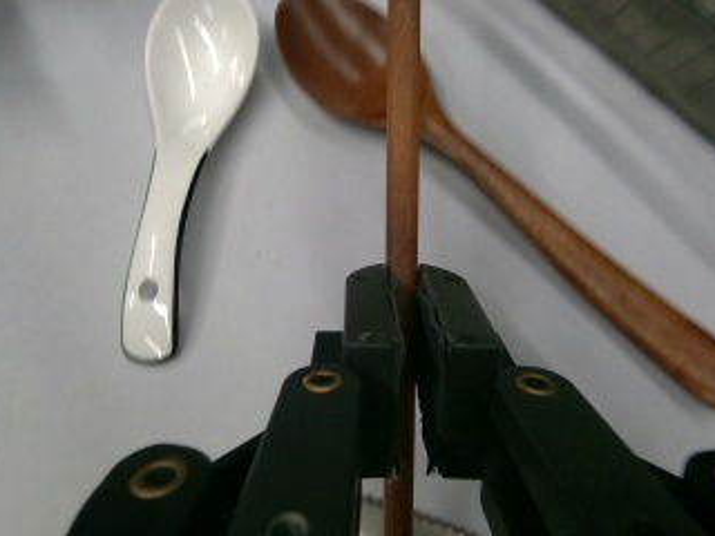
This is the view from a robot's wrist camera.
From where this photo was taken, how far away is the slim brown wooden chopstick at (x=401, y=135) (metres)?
The depth is 0.093m.

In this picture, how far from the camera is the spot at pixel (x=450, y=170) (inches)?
6.2in.

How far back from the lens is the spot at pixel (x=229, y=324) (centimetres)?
It's 14.4cm away.

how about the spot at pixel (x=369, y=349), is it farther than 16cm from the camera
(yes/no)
No

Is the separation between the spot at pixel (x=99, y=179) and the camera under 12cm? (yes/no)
No

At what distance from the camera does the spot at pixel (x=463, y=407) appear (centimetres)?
Roughly 7.3cm.

